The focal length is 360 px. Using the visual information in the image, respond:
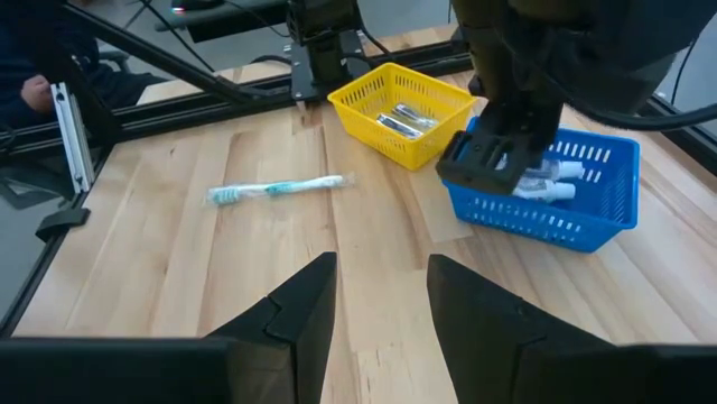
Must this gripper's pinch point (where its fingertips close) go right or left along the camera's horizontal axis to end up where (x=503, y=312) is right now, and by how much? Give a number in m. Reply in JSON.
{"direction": "right", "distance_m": 0.018}

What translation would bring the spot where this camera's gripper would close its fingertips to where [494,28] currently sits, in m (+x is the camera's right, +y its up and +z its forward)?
(0.069, 0.119, 0.099)

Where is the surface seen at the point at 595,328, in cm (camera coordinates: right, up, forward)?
(18.5, -9.7, 27.9)

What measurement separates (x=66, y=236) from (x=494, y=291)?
1.724 ft

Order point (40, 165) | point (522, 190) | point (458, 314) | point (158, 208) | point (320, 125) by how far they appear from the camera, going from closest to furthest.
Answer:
point (458, 314)
point (522, 190)
point (158, 208)
point (320, 125)
point (40, 165)

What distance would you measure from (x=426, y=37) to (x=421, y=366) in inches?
21.92

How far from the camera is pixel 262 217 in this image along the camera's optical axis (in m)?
0.411

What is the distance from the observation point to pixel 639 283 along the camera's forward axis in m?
0.298

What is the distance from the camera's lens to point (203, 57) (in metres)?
0.759

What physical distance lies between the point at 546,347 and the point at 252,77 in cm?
66.2

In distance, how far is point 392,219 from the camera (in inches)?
15.02

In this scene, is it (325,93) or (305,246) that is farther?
(325,93)

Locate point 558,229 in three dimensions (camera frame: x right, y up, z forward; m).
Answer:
(0.175, -0.023, 0.312)

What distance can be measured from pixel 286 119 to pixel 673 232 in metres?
0.470

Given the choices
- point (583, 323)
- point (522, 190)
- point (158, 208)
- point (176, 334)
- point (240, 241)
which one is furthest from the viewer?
point (158, 208)

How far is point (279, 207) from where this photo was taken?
417 millimetres

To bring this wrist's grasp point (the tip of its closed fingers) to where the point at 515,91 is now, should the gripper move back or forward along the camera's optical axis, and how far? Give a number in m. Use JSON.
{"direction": "forward", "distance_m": 0.133}

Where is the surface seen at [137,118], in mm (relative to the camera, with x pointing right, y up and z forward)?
(-349, 135, 577)

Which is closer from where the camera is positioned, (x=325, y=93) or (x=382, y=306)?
(x=382, y=306)

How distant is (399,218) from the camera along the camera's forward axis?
1.251 ft

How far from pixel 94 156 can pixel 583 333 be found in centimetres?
63.9

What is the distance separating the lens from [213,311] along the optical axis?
33.8cm

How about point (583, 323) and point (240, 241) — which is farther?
point (240, 241)

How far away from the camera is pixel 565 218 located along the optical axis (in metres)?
0.296

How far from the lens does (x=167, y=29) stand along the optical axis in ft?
2.484

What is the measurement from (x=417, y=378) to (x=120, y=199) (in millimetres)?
426

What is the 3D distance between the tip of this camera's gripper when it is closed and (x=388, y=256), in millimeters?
245
